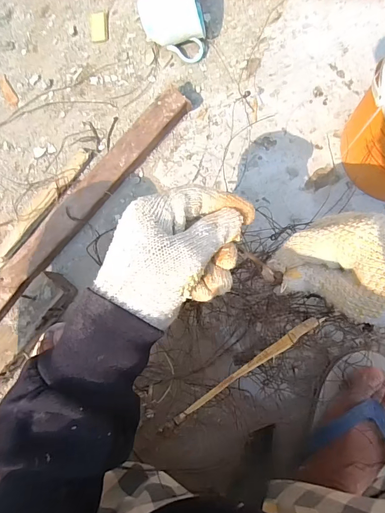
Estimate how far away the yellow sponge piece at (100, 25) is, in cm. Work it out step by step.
Opposite edges: (98, 12), (99, 42)
Actual size: about 4.4 cm
Size in the image = sqrt((99 - 98)^2 + (42 - 12)^2) = 30 px
Focal length: about 360 px
Depth = focal length * actual size / size in the image = 360 * 4.4 / 30 = 52.8 cm
